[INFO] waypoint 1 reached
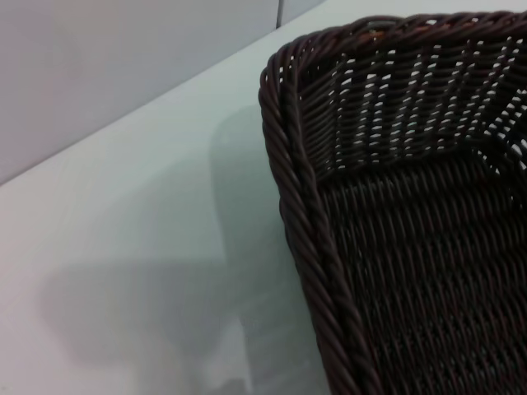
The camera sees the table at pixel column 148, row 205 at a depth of 0.361 meters.
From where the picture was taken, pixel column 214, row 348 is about 0.320 meters away.
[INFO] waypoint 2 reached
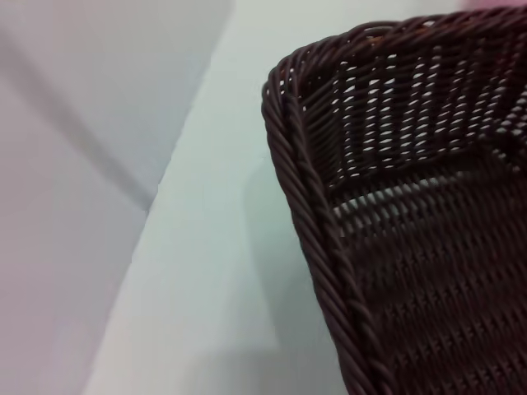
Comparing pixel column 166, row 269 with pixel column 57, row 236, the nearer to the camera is pixel column 57, row 236.
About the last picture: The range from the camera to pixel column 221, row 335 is 0.381 meters.
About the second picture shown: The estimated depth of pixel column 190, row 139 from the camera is 0.455 meters.
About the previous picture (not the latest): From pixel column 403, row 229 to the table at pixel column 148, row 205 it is 0.185 meters.
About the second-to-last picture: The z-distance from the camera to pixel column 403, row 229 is 0.363 meters.
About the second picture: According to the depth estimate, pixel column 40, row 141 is 0.297 meters from the camera.
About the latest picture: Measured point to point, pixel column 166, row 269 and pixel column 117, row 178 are 0.088 meters apart.
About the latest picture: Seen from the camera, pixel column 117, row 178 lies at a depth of 0.376 meters.
